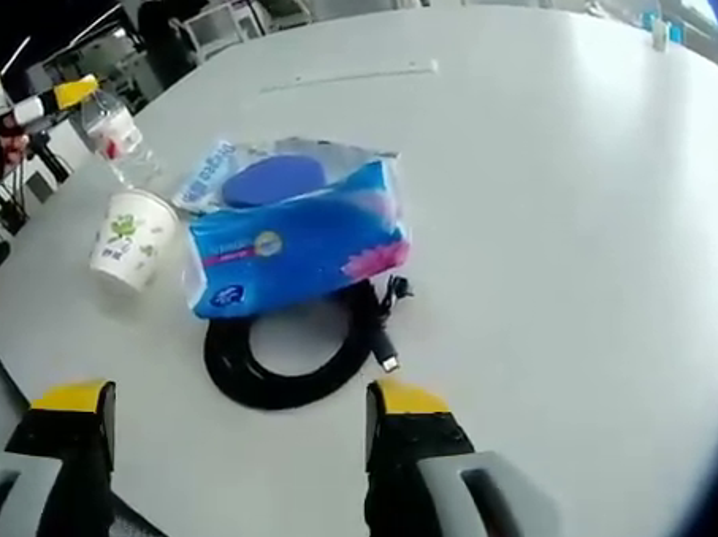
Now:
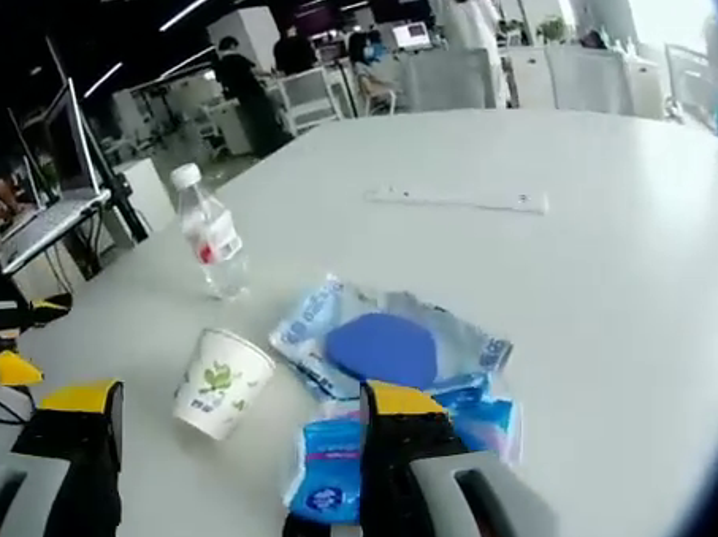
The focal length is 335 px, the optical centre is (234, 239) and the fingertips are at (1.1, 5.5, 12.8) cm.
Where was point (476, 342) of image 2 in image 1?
[361, 157]
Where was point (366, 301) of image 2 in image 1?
[258, 154]
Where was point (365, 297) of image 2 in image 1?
[256, 150]
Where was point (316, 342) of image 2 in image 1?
[214, 194]
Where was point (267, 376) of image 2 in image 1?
[170, 225]
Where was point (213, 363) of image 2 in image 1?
[117, 215]
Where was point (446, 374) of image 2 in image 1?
[332, 181]
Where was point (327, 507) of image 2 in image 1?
[229, 301]
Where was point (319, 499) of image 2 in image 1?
[222, 297]
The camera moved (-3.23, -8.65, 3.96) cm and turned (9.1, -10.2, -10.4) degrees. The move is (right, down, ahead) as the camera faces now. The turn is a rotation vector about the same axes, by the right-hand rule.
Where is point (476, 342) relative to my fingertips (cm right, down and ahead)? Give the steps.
In image 1: (361, 157)
Lens distortion: too large to triangulate
Depth ≈ 21.0 cm
Right of the camera ≈ 19.7 cm
Down from the camera ≈ 8.5 cm
From the fingertips = (right, down, depth) - fingertips = (19.7, 8.5, 21.0) - (1.1, 5.5, 12.8) = (18.6, 3.0, 8.2) cm
Between the fingers? no
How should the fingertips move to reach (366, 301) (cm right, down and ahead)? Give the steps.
In image 1: (258, 154)
Lens distortion: too large to triangulate
Depth ≈ 30.9 cm
Right of the camera ≈ 13.2 cm
Down from the camera ≈ 6.2 cm
From the fingertips = (right, down, depth) - fingertips = (13.2, 6.2, 30.9) - (1.1, 5.5, 12.8) = (12.1, 0.7, 18.1) cm
Between the fingers? no
